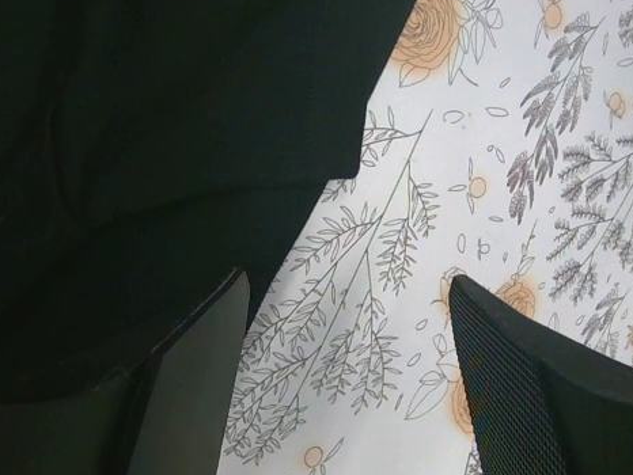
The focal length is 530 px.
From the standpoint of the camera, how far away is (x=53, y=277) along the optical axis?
15.5 cm

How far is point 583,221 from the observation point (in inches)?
10.34

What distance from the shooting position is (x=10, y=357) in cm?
15.6

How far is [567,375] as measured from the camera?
0.251ft

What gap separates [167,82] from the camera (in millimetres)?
153

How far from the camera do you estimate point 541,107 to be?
0.788 feet

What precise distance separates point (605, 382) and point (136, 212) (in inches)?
4.97

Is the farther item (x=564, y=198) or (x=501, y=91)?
(x=564, y=198)

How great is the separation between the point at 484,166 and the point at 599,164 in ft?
0.26

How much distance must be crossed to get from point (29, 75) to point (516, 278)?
0.21 m

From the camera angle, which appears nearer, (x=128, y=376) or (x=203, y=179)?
(x=128, y=376)

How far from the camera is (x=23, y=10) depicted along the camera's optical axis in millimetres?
144

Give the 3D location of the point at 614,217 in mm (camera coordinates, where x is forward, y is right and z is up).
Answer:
(272, 158, 10)

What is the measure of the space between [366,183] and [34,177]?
11.3 centimetres

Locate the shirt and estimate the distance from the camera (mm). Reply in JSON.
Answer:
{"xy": [128, 95], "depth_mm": 149}

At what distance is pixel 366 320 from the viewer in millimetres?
216

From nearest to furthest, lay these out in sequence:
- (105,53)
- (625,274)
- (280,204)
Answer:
(105,53)
(280,204)
(625,274)

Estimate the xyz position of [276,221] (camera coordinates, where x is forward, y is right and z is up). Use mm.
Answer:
(177, -13, 5)
